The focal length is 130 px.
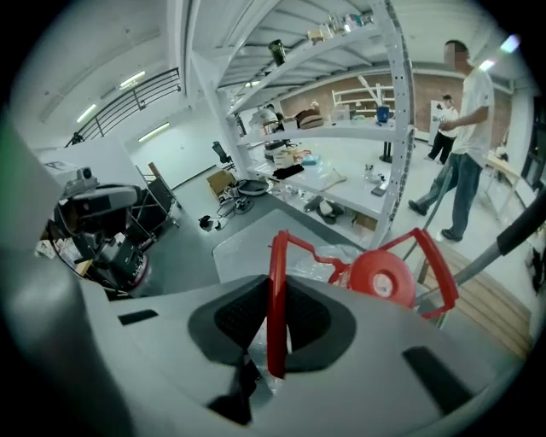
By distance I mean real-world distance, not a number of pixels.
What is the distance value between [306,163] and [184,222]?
2042 mm

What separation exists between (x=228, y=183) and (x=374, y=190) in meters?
2.04

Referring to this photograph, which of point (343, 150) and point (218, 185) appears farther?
point (343, 150)

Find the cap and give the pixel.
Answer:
[381, 278]

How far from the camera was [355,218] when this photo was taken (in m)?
1.08

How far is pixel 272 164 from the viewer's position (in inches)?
66.66

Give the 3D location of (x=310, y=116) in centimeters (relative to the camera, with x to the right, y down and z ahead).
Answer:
(22.1, -60.1, 66.4)

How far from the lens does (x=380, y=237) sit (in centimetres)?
66.0

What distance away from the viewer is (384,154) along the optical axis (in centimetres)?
202.4

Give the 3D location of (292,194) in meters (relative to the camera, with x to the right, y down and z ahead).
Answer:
(0.222, -0.265, 1.629)

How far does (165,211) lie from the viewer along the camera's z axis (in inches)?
65.82

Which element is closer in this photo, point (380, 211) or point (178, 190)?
point (380, 211)

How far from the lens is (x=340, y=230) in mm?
1077

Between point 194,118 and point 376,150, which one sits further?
point 194,118

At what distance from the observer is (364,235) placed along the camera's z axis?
96.4cm

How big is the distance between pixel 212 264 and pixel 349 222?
132.9 centimetres

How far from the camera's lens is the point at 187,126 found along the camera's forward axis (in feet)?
12.71

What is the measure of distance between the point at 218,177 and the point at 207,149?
11.046ft

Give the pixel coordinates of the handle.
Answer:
(277, 299)
